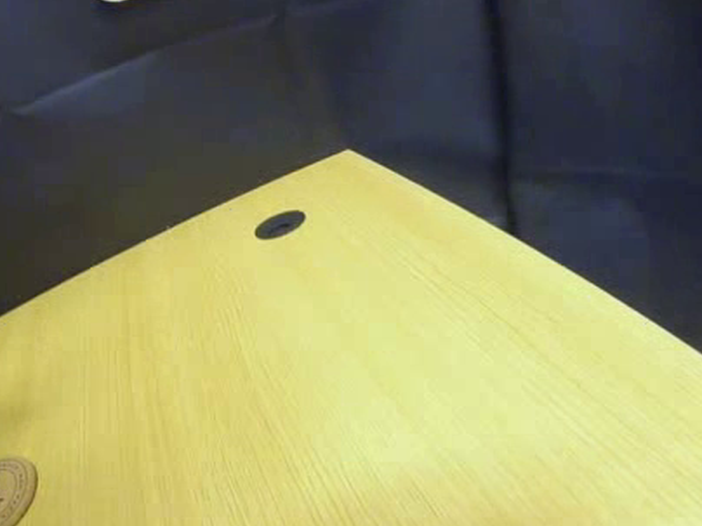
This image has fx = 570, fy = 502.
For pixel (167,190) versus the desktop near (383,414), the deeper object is pixel (167,190).
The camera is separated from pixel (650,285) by 60.5 cm.
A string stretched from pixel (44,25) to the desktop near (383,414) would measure 52.6 cm.
